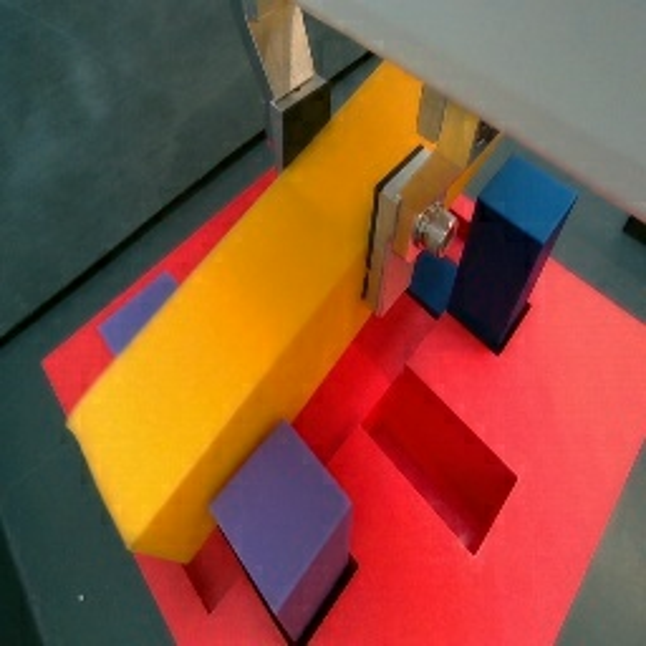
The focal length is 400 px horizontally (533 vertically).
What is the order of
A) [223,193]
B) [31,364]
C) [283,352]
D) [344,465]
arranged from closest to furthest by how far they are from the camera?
[283,352]
[344,465]
[31,364]
[223,193]

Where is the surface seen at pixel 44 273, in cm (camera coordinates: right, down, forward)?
(-19.7, -2.8, 28.4)

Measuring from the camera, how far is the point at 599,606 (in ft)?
0.62

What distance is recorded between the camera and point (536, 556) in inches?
6.03

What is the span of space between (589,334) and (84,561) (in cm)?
27.7

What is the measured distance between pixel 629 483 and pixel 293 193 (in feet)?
0.73

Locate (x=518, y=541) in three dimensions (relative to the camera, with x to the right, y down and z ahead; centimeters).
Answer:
(8.1, 6.4, 15.6)

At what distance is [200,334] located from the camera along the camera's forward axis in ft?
0.36

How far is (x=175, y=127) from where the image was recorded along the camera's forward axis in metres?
0.33

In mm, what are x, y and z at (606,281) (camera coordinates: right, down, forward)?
(207, -24, 278)

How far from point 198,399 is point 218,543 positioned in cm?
9.0

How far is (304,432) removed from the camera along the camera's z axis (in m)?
0.19

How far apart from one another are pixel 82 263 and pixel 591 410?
0.33m

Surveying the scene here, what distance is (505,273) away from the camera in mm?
167

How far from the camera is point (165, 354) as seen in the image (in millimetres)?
109

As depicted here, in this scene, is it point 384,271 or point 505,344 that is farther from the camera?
point 505,344

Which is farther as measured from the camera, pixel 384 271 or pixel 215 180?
pixel 215 180

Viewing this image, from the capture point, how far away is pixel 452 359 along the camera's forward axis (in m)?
0.19

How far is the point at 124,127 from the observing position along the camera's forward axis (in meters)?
0.31

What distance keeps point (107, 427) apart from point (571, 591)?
0.547 ft

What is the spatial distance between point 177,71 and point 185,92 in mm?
13

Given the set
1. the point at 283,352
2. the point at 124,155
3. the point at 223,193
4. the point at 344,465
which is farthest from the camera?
the point at 223,193

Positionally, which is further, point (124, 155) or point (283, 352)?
point (124, 155)
